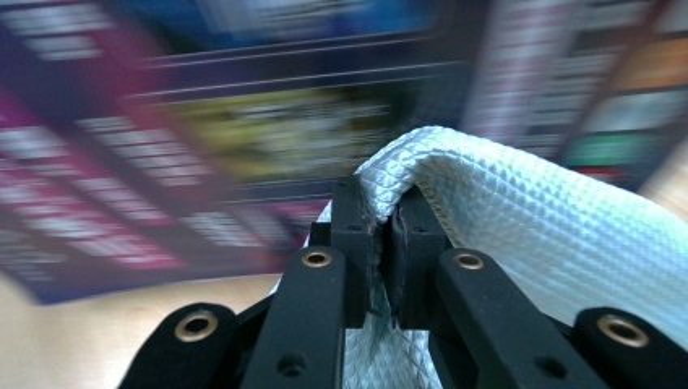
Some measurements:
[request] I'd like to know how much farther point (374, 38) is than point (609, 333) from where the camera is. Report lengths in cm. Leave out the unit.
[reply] 4.9
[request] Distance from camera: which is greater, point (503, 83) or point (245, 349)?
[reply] point (503, 83)
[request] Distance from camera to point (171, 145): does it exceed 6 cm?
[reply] yep
